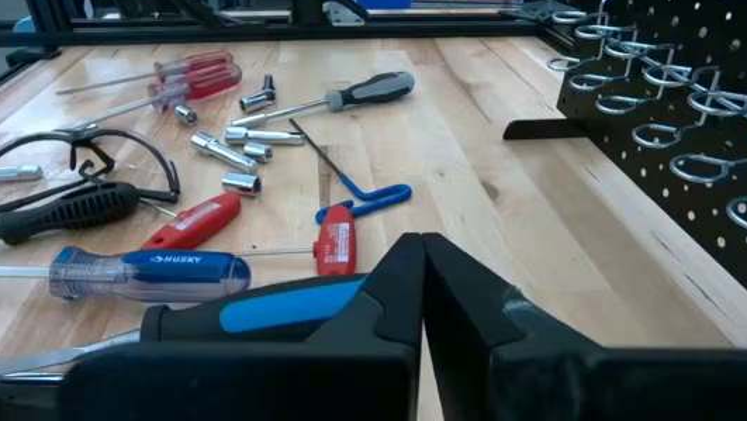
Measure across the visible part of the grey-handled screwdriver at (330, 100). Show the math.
Actual size ≈ 19.4 cm
Opposite edges: (234, 125), (414, 80)
Size in the image = √((414 − 234)² + (125 − 80)²) = 186 px
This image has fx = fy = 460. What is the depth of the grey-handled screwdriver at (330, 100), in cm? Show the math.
Distance from the camera = focal length × actual size / size in the image = 460 × 19.4 / 186 = 48.0 cm
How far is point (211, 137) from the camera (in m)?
0.41
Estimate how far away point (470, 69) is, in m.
0.60
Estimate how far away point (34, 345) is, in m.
0.23
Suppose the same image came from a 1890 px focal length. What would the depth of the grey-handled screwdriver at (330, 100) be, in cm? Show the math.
Distance from the camera = focal length × actual size / size in the image = 1890 × 19.4 / 186 = 197.1 cm
